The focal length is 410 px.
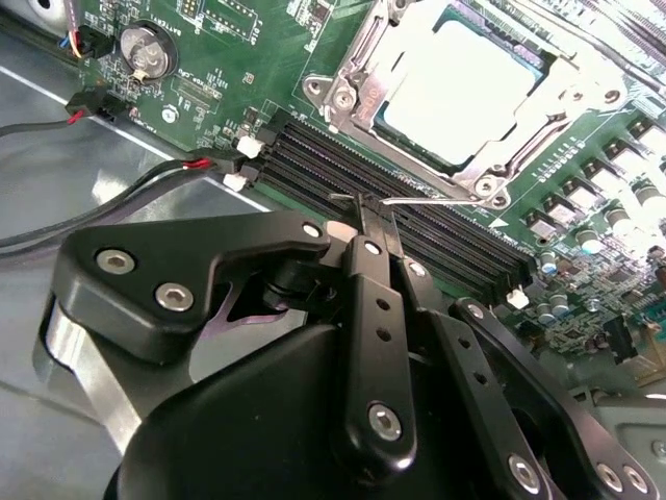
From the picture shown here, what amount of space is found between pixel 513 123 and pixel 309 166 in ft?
0.279

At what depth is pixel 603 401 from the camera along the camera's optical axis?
0.194 m

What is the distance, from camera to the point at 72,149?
0.174 m

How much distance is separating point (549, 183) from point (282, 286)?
12.7 cm

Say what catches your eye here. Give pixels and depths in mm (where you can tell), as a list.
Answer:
- thin wire locking lever (421, 200)
- cpu cover (354, 78): 154 mm
- coin battery (144, 50): 163 mm
- pale silvery cpu (463, 84): 146 mm

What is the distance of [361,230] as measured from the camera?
13.7cm

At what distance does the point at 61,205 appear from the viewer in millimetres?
158

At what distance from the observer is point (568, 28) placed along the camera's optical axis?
133 mm

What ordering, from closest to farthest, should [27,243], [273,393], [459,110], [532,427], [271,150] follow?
[273,393] → [532,427] → [27,243] → [459,110] → [271,150]

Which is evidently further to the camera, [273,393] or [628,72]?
[628,72]

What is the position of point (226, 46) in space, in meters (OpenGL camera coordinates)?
(-0.042, 0.080, -0.162)

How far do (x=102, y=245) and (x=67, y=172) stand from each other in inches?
4.62

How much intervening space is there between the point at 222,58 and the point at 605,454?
176 millimetres

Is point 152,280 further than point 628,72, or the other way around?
point 628,72

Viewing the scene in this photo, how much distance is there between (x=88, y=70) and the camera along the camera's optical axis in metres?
0.181

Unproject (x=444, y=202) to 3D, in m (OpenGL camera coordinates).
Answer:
(0.051, 0.020, -0.186)

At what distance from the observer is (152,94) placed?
0.182 metres

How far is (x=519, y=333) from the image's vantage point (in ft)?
0.773
